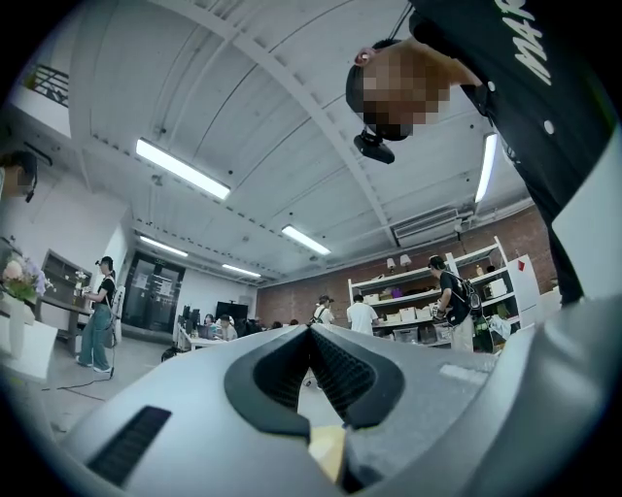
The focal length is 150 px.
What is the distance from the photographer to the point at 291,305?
16.086 feet

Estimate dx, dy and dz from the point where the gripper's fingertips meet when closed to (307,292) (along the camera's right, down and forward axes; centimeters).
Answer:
(-7.8, 132.6, 455.6)

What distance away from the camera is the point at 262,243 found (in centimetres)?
351.1

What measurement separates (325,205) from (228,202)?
164.4cm

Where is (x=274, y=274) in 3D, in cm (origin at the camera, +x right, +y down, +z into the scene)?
(-131.8, 90.2, 539.7)

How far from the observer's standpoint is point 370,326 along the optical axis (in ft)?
7.367

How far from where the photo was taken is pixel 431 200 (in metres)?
2.183

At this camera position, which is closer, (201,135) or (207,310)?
(201,135)

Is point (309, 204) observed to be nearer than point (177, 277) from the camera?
Yes

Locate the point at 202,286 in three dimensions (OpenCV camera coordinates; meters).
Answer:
(-3.742, 1.284, 4.421)

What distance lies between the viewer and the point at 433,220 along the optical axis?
2381 mm

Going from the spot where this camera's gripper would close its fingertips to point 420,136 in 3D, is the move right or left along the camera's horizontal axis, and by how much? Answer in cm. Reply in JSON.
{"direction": "right", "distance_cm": 133.4}

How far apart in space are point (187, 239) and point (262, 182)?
115.39 inches

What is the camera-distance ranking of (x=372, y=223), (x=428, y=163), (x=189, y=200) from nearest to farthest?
(x=428, y=163) → (x=189, y=200) → (x=372, y=223)

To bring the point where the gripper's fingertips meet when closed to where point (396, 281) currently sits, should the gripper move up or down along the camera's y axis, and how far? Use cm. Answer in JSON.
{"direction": "down", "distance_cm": 63.4}

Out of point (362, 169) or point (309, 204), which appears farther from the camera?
point (309, 204)

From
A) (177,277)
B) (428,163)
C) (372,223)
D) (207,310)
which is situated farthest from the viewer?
(207,310)

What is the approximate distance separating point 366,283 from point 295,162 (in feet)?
8.485

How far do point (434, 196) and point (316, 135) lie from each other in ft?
7.572

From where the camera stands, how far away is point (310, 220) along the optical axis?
2.788 meters

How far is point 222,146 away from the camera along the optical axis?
4.605 ft

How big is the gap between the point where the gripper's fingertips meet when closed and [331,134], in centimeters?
168.0

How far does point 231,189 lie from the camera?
202.9 cm

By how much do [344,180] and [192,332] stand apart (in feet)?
11.174

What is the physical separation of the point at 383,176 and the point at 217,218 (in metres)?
3.028

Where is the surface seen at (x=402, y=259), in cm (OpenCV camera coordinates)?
(186.2, 18.9, 266.4)

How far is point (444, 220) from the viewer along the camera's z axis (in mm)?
2247
